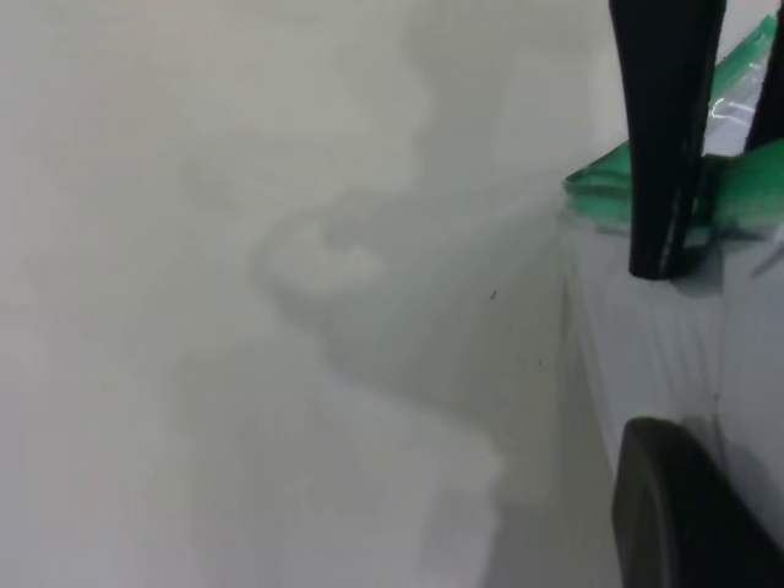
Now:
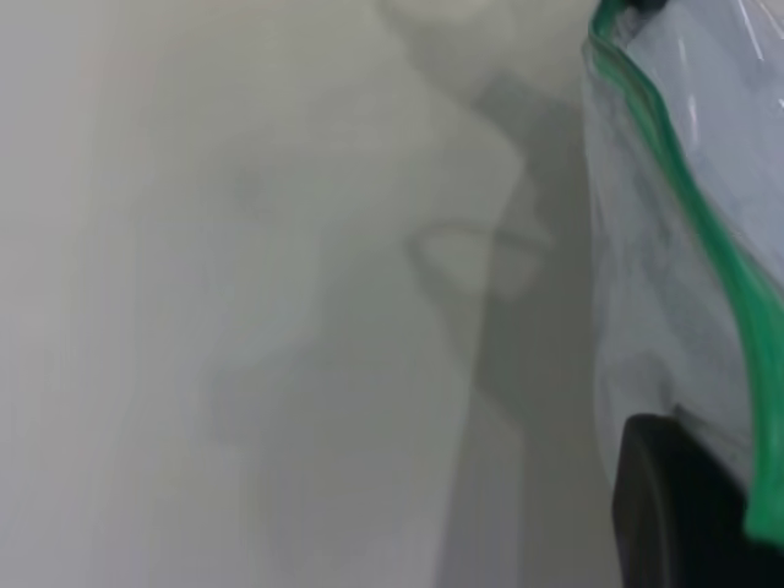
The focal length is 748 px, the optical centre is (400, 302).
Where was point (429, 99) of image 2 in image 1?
[300, 245]
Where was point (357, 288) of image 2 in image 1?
[245, 503]
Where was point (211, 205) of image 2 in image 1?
[64, 428]
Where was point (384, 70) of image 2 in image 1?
[245, 217]
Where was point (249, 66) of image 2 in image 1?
[90, 241]
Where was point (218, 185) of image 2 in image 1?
[70, 400]
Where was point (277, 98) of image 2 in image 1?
[127, 275]
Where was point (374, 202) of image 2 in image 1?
[252, 387]
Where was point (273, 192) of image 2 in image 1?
[135, 397]
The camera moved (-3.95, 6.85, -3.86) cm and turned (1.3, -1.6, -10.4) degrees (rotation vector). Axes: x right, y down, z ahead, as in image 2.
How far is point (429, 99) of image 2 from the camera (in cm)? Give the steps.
Match in image 1: (300, 245)
Lens distortion: small
Without the rotation = (300, 245) rotated by (-1.3, 1.6, 10.4) degrees = (332, 247)
Shift in y = 247 - 99 = 148 px
Pixels from centre = 247 - 302 = -55 px
Depth = (focal length * move down - pixels from centre * move ahead) / shift = (748 * 6.85 - (-55) * (-3.86)) / 148 = (5123.8 - 212.3) / 148 = 4911.5 / 148 = 33.2 cm
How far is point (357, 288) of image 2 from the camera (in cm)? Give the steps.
Match in image 1: (245, 503)
Lens distortion: small
Without the rotation = (245, 503) rotated by (-1.3, 1.6, 10.4) degrees = (231, 490)
Shift in y = 490 - 288 = 202 px
Pixels from centre = 490 - 302 = 188 px
Depth = (focal length * move down - pixels from centre * move ahead) / shift = (748 * 6.85 - 188 * (-3.86)) / 202 = (5123.8 - (-725.68)) / 202 = 5849.48 / 202 = 29.0 cm
